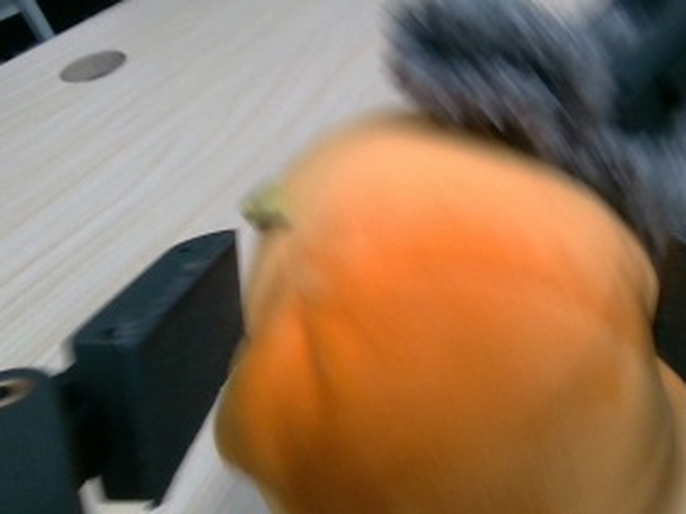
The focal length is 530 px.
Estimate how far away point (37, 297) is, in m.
0.240
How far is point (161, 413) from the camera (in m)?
0.068
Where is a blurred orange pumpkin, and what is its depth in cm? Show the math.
Pixel: (447, 333)
Edge pixels: (248, 316), (653, 316)
Size in pixels = 653 − 248 = 405 px
True size ≈ 7.3 cm
Distance from the camera = focal length × true size ÷ size in pixels = 530 × 7.3 ÷ 405 = 9.6 cm
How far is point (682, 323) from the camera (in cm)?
8.9
